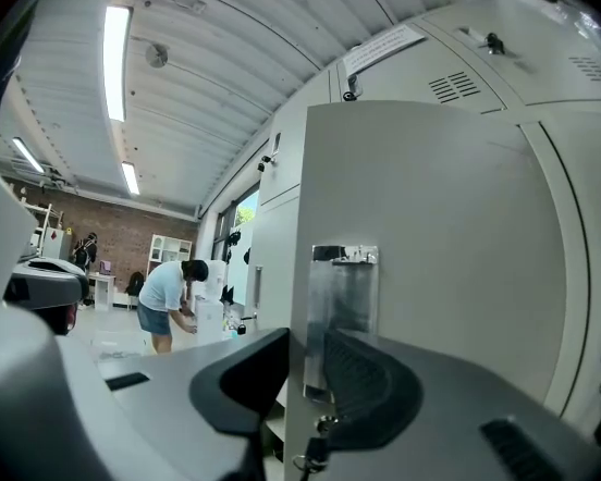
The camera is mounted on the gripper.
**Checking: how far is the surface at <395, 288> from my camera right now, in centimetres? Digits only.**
9.7

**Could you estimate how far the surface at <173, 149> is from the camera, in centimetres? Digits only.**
197.2

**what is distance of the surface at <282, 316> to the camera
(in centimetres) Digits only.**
30.7

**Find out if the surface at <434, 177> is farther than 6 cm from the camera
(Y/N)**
Y

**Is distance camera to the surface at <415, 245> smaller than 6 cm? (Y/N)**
N

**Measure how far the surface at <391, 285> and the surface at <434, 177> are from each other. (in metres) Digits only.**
0.091

